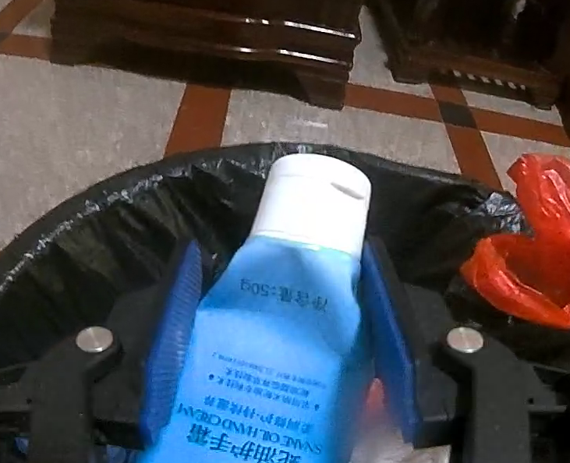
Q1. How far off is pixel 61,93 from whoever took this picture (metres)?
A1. The distance from the camera to pixel 61,93 is 1.074m.

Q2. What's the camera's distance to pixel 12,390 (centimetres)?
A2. In camera coordinates, pixel 12,390 has a depth of 7.2cm.

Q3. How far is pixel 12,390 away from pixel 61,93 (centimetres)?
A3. Measured in 3D, the distance from pixel 12,390 to pixel 61,93 is 118.3cm.

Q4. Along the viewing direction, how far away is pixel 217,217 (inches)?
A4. Pixel 217,217 is at a depth of 11.3in.

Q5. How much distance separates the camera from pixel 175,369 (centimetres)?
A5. In camera coordinates, pixel 175,369 has a depth of 8.8cm.

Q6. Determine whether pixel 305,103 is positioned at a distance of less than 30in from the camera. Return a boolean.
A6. False

